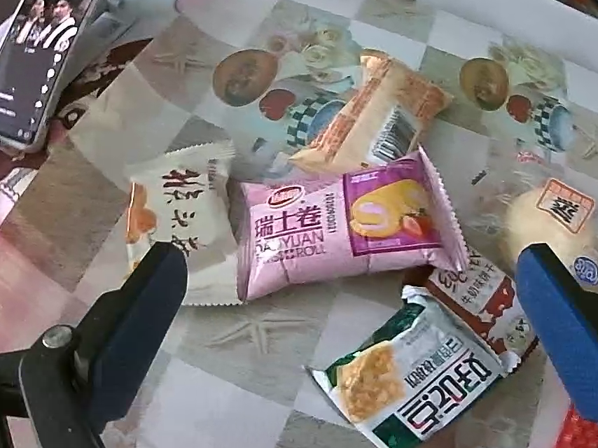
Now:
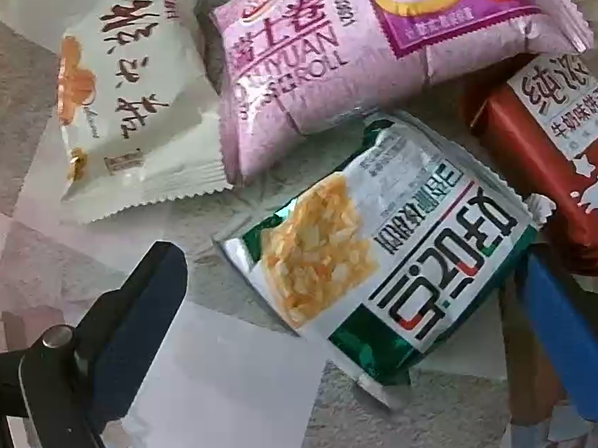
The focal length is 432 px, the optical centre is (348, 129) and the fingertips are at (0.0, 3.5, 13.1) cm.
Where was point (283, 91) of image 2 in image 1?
[286, 258]
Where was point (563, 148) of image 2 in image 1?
[470, 309]
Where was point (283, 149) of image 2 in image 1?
[276, 287]
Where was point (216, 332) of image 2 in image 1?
[216, 390]
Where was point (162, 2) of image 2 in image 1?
[206, 176]
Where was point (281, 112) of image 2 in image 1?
[281, 268]
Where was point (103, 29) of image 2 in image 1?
[164, 185]
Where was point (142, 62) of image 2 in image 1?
[190, 215]
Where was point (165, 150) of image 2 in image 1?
[200, 274]
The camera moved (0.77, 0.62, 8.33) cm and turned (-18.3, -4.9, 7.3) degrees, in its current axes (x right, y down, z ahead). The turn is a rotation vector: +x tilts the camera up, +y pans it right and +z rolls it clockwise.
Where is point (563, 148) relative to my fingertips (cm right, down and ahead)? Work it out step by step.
Same point in image 1: (470, 309)
Lens distortion: too large to triangulate
Depth by eye ≈ 11.2 cm
Right of the camera ≈ 6.1 cm
Down from the camera ≈ 0.6 cm
Offset = (right, down, depth) − fingertips = (6.1, 0.6, 11.2) − (0.0, 3.5, 13.1) = (6.1, -2.9, -1.9) cm
Between the fingers? no
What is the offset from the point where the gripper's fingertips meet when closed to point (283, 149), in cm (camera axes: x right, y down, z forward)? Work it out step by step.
Same point in image 1: (276, 287)
Lens distortion: small
With the camera's turn undone = (276, 287) rotated by (18.3, 4.9, -7.3) degrees = (328, 147)
Disparity in x = 328 − 283 = 45 px
Pixels from centre = 328 − 348 = -20 px
Depth = (focal length × move right − pixels from centre × move ahead) ÷ disparity = (432 × 0.77 − (-20) × 8.33) ÷ 45 = (332.64 − (-166.6)) ÷ 45 = 499.24 ÷ 45 = 11.1 cm
Right of the camera = (x − centre x) × depth ÷ focal length = (283 − 348) × 11.1 ÷ 432 = -1.7 cm
Down from the camera = (y − centre y) × depth ÷ focal length = (149 − 129) × 11.1 ÷ 432 = 0.5 cm
Offset = (right, down, depth) − fingertips = (-1.7, 0.5, 11.1) − (0.0, 3.5, 13.1) = (-1.7, -3.0, -2.0) cm
Between the fingers? no
